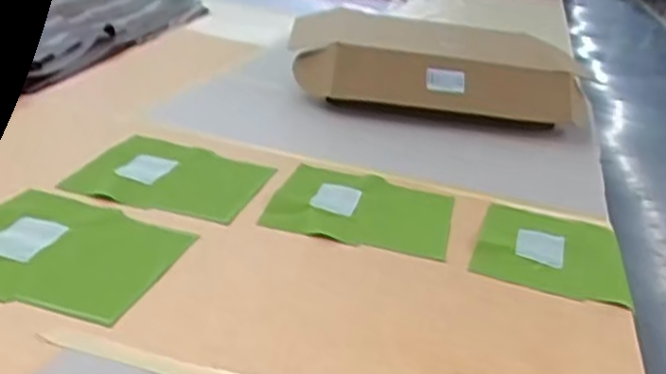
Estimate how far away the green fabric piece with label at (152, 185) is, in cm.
67.3
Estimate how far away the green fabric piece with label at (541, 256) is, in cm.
63.7
